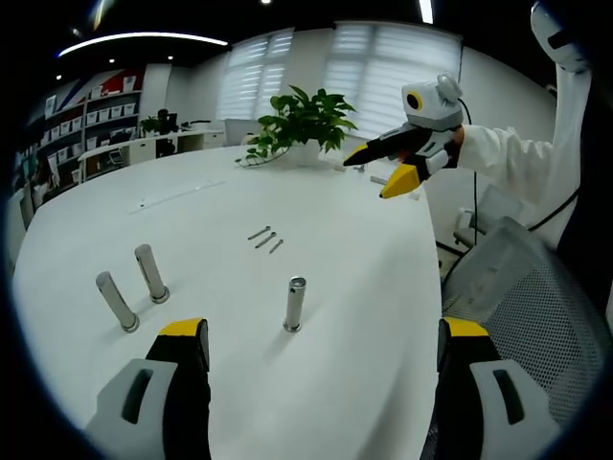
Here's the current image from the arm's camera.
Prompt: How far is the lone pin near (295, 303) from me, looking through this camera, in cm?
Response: About 16.4 centimeters

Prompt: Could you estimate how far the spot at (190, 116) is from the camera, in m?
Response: About 3.617 meters

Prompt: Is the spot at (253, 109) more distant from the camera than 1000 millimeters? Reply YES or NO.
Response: YES

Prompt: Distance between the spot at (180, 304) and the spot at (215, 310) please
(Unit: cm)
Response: About 4.3 centimeters

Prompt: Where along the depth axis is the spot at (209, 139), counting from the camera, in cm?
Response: About 253.5 centimeters

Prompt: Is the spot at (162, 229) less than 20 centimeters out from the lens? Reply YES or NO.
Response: NO

